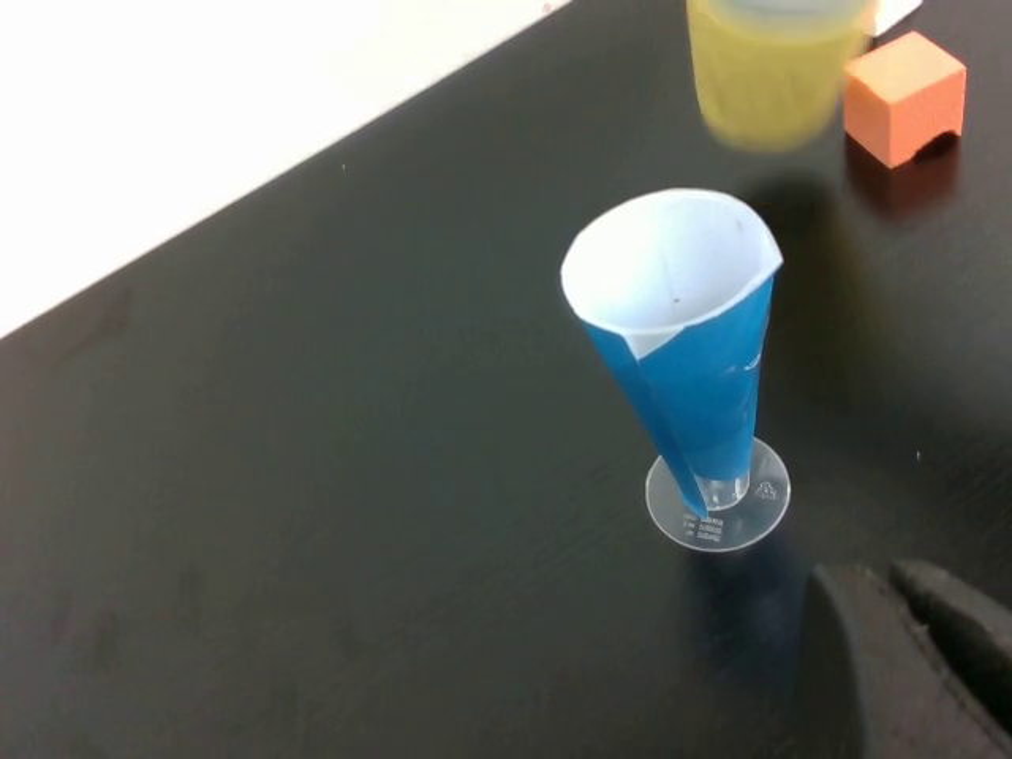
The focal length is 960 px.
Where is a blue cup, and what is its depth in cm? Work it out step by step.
Pixel: (669, 272)
Edges: (621, 387), (768, 300)
Size in the image = √((768 − 621)² + (387 − 300)²) = 171 px
Real size ≈ 5.1 cm
Distance = focal length × real size / size in the image = 960 × 5.1 / 171 = 28.6 cm
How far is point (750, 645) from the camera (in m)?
0.33
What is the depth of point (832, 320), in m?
0.40
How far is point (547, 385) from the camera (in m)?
0.42
